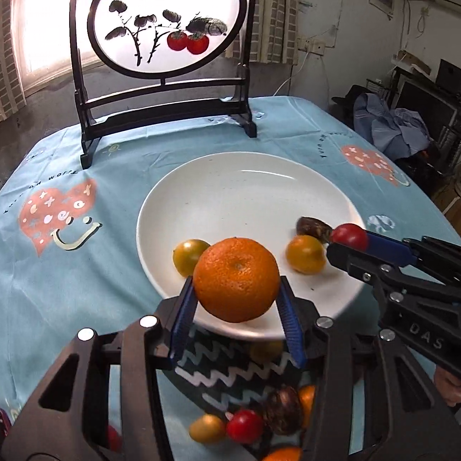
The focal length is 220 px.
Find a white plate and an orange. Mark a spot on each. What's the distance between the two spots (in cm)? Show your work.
White plate: pixel (254, 195), depth: about 28.9 cm
Orange: pixel (236, 274), depth: about 9.8 cm
Gap in the image plane: about 6.6 cm
Depth gap = 28.9 - 9.8 = 19.1 cm
Total distance = sqrt(gap in the image plane^2 + depth gap^2) = sqrt(6.6^2 + 19.1^2) = 20.2 cm
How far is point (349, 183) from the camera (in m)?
0.321
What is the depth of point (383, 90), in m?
0.950
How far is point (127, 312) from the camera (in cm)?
17.8
